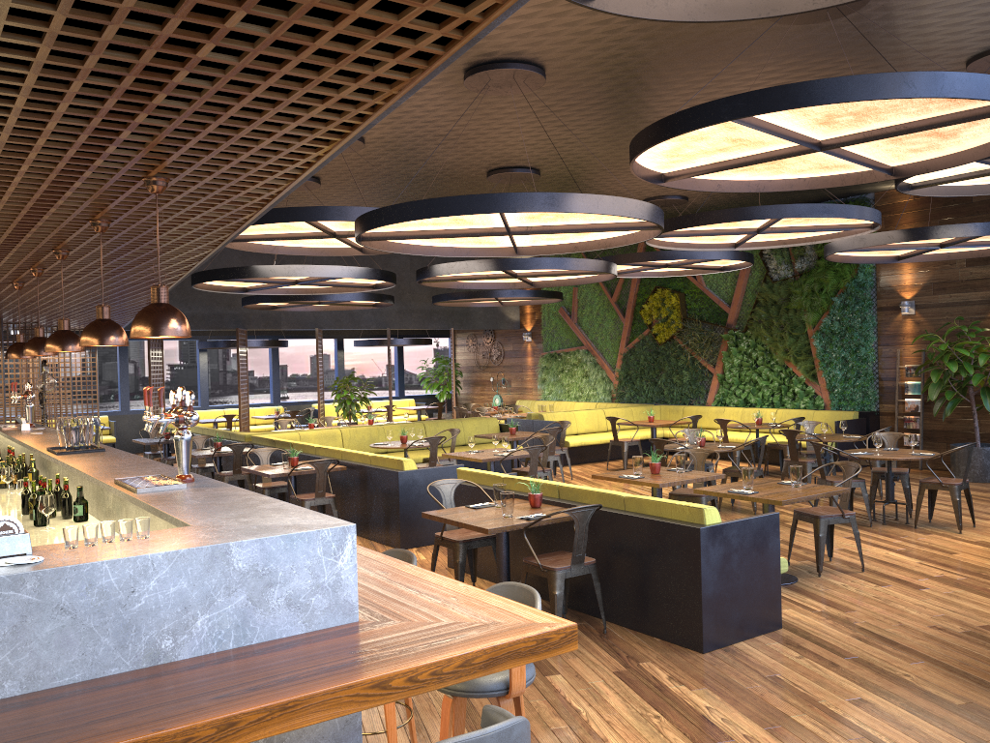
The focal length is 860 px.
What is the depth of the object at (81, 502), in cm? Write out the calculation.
Edge pixels: (80, 486), (80, 522)
Actual span: about 23.4 cm
Apparent span = 522 - 486 = 36 px
Distance = focal length * actual span / apparent span = 860 * 23.4 / 36 = 559.0 cm
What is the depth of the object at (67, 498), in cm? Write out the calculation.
Edge pixels: (66, 477), (67, 519)
Actual span: about 27.4 cm
Apparent span = sqrt((67 - 66)^2 + (519 - 477)^2) = 42 px
Distance = focal length * actual span / apparent span = 860 * 27.4 / 42 = 561.0 cm
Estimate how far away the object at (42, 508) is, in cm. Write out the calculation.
Edge pixels: (42, 489), (41, 527)
Actual span: about 23.3 cm
Apparent span = sqrt((42 - 41)^2 + (527 - 489)^2) = 38 px
Distance = focal length * actual span / apparent span = 860 * 23.3 / 38 = 527.3 cm
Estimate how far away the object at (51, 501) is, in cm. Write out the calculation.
Edge pixels: (47, 479), (54, 517)
Actual span: about 25.9 cm
Apparent span = sqrt((54 - 47)^2 + (517 - 479)^2) = 39 px
Distance = focal length * actual span / apparent span = 860 * 25.9 / 39 = 571.1 cm
